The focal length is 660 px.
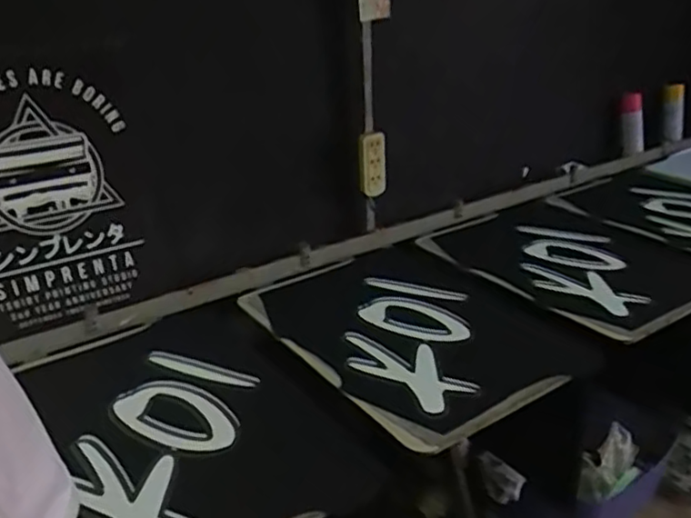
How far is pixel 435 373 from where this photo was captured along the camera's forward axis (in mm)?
1061

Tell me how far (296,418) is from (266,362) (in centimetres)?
12.5

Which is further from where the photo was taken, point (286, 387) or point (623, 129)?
point (623, 129)

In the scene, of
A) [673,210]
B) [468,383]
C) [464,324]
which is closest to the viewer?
[468,383]

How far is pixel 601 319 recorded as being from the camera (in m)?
1.188

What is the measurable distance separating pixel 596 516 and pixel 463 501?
1.052 feet

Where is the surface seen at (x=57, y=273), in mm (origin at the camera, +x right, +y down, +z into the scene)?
(-526, 26, 1212)

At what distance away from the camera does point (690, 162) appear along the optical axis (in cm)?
191.5

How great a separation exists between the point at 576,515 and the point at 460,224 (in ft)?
2.351

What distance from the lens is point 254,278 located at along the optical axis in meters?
1.395

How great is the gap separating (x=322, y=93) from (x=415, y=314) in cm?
55.9

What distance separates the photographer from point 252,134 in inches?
59.94

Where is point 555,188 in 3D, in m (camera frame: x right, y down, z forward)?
(0.616, -0.207, 1.950)

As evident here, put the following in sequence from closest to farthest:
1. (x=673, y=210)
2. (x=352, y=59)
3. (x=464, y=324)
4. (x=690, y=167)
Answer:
(x=464, y=324), (x=352, y=59), (x=673, y=210), (x=690, y=167)

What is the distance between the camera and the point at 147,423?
956 millimetres

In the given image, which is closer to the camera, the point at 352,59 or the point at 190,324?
the point at 190,324

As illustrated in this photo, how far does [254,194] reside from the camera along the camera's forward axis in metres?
1.480

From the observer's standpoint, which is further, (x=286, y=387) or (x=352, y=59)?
(x=352, y=59)

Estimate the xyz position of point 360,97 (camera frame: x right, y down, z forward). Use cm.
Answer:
(3.3, -35.5, 146.0)

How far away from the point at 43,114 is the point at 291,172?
1.785ft

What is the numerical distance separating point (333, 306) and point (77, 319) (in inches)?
18.47

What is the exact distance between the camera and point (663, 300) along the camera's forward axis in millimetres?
1228

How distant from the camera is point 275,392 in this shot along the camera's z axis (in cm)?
105.9
